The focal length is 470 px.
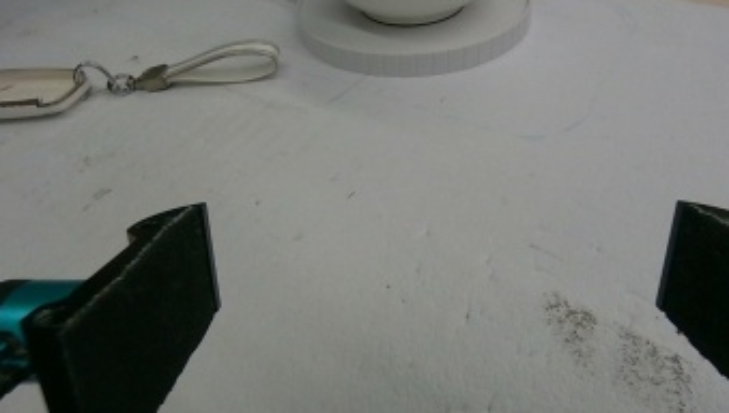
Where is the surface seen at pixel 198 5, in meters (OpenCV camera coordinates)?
(-0.139, -0.170, 0.398)

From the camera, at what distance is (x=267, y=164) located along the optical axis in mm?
241

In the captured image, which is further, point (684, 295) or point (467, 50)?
point (467, 50)

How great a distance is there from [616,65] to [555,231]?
0.14m

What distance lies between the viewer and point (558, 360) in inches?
6.05

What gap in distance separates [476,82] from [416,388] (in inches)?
7.34

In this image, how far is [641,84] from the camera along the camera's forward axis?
0.26 meters

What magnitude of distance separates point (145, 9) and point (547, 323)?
406mm

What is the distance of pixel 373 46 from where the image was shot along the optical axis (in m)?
0.29

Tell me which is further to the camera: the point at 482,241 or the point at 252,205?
the point at 252,205

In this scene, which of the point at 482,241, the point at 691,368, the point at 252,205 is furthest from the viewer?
the point at 252,205

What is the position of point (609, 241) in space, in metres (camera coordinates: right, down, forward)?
(0.100, 0.014, 0.185)

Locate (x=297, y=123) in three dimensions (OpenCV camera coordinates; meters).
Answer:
(-0.037, -0.046, 0.263)

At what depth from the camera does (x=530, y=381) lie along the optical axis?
0.492 feet

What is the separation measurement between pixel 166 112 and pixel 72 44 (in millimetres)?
153

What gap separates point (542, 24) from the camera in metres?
0.32

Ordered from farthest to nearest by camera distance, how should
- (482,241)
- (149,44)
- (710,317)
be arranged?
(149,44) > (482,241) > (710,317)

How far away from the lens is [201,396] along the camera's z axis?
0.523 feet

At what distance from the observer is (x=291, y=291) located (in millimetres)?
185

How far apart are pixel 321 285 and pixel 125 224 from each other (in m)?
0.10

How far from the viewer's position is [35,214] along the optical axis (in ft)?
0.77

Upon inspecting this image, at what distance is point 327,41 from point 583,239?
20.0cm
